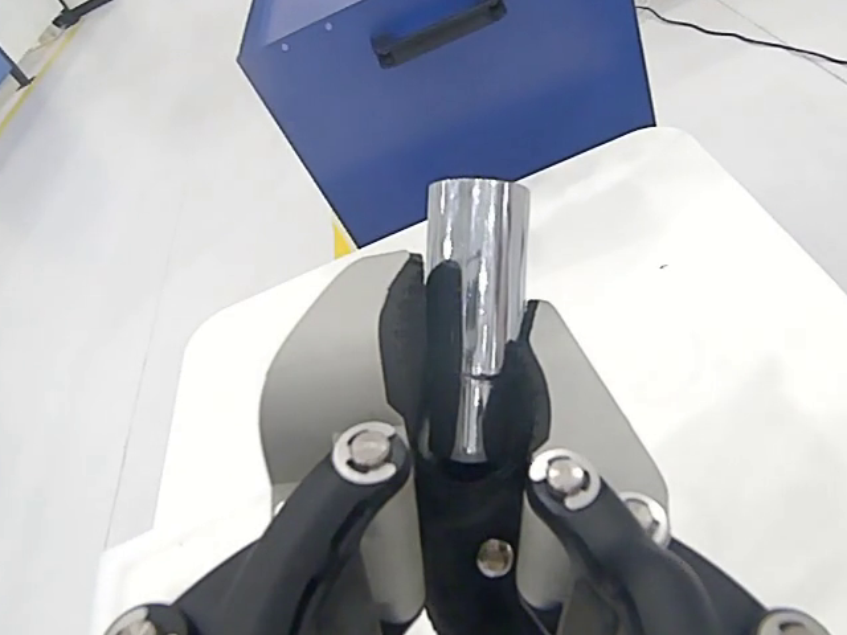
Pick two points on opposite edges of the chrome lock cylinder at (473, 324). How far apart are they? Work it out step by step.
Actual size ≈ 5.1 cm
Opposite edges: (469, 461), (478, 178)
Size in pixels = √((478 − 469)² + (461 − 178)²) = 283 px
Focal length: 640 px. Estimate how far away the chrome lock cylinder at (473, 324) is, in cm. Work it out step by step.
Distance from the camera = focal length × actual size ÷ size in pixels = 640 × 5.1 ÷ 283 = 11.5 cm
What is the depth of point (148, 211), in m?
2.404
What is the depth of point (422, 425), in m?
0.103
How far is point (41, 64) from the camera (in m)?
4.760
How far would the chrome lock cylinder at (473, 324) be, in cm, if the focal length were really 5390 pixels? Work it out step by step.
Distance from the camera = focal length × actual size ÷ size in pixels = 5390 × 5.1 ÷ 283 = 97.1 cm
